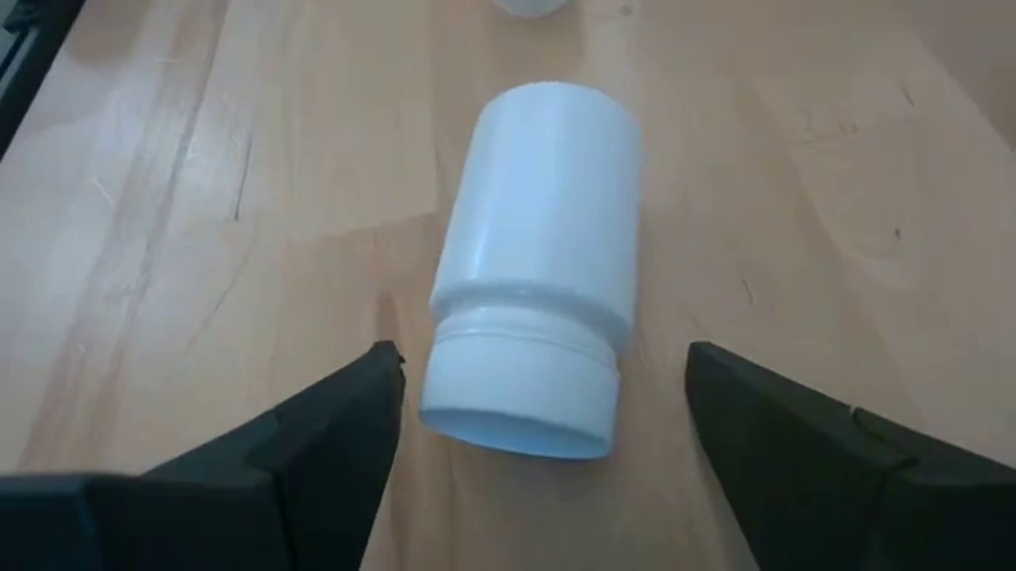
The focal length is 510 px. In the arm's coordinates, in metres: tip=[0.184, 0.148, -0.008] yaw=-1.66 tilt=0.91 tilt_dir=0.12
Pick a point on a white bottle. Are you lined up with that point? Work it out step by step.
White bottle: at (537, 270)
Where the gripper would land if lowered vertically: (554, 370)
Error right in the picture ≈ 0.002 m
Error up in the picture ≈ 0.006 m
Picture right, in the arm's axes = (cos(yaw), sin(yaw)) = (cos(-1.66), sin(-1.66)) = (-0.089, -0.996)
Picture up, in the arm's axes = (-sin(yaw), cos(yaw)) = (0.996, -0.089)
Move = error right * picture right + error up * picture up = 0.002 * (-0.089, -0.996) + 0.006 * (0.996, -0.089) = (0.006, -0.003) m
Target = tip + move = (0.184, 0.148) + (0.006, -0.003) = (0.190, 0.145) m
Distance to move = sqrt(0.006^2 + (-0.003)^2) = 0.007 m
Lined up (within 0.02 m)? 0.007 < 0.02, so yes
